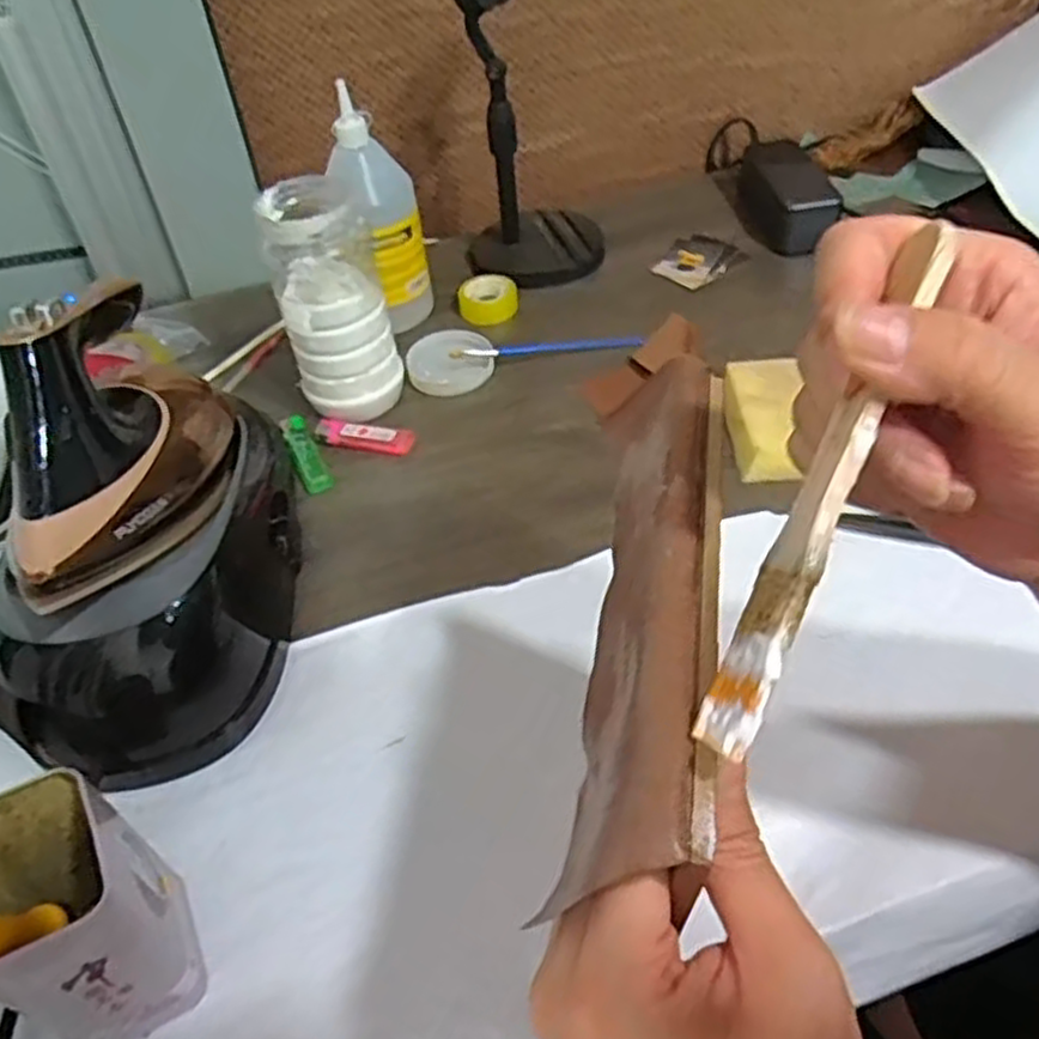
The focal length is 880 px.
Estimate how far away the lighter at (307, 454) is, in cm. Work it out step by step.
Opposite edges: (289, 415), (323, 493)
Actual size ≈ 6.4 cm
Size in the image = √((323 - 289)² + (493 - 415)²) = 85 px
Depth = focal length · actual size / size in the image = 880 · 6.4 / 85 = 66.3 cm
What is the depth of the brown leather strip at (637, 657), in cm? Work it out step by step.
Opposite edges: (679, 316), (607, 889)
Actual size ≈ 18.9 cm
Size in the image = √((679 - 607)² + (889 - 316)²) = 578 px
Depth = focal length · actual size / size in the image = 880 · 18.9 / 578 = 28.8 cm
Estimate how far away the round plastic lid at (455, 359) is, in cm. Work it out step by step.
Opposite edges: (404, 363), (495, 363)
Actual size ≈ 7.4 cm
Size in the image = 495 - 404 = 91 px
Depth = focal length · actual size / size in the image = 880 · 7.4 / 91 = 71.6 cm
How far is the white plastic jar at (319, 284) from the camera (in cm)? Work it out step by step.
Opposite edges: (300, 176), (363, 422)
Actual size ≈ 18.7 cm
Size in the image = √((363 - 300)² + (422 - 176)²) = 254 px
Depth = focal length · actual size / size in the image = 880 · 18.7 / 254 = 64.8 cm
